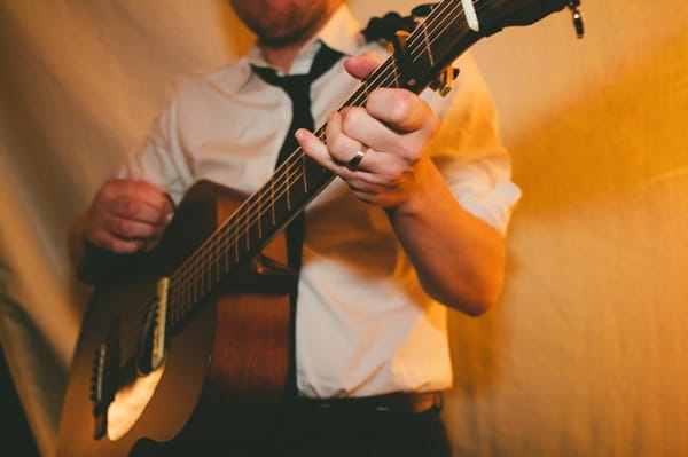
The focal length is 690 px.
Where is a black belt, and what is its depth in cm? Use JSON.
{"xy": [373, 403], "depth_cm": 97.2}
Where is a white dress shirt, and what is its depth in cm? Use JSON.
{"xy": [343, 229], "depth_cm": 103.9}
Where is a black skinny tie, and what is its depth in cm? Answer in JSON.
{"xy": [297, 123], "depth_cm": 104.9}
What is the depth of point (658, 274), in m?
1.17
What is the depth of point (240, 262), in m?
0.90
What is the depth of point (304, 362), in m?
0.99
